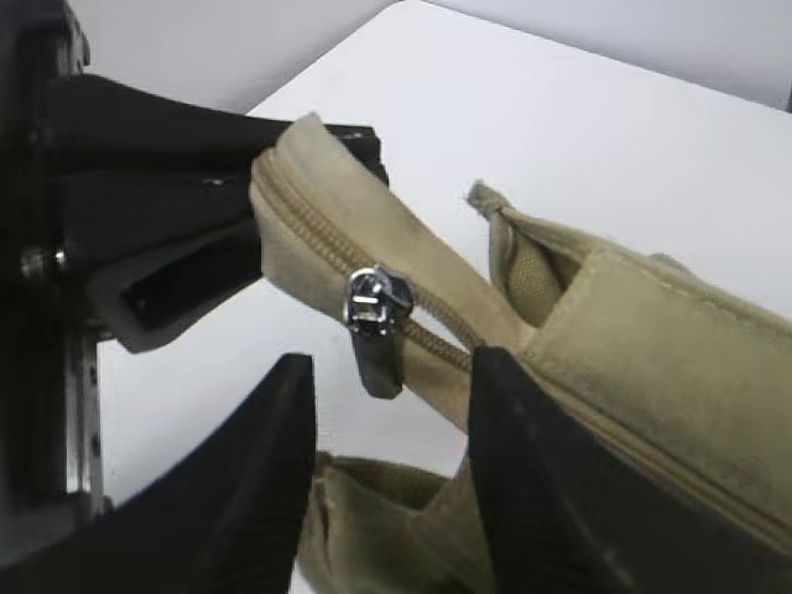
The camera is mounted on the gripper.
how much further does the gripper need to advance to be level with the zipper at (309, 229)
~2.1 centimetres

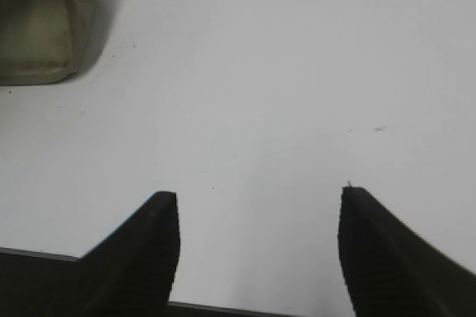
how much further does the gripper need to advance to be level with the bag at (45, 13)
~29.3 centimetres

